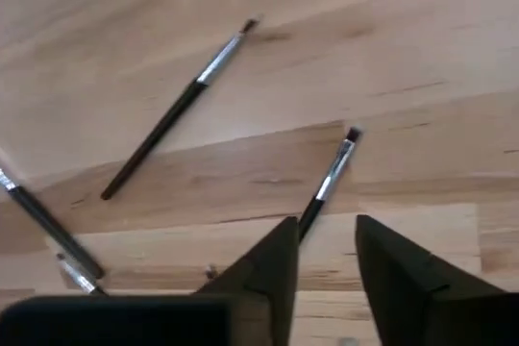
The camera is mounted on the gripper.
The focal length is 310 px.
Are my finger tips less than 40 centimeters off from the dark handle near (23,197)?
=> Yes
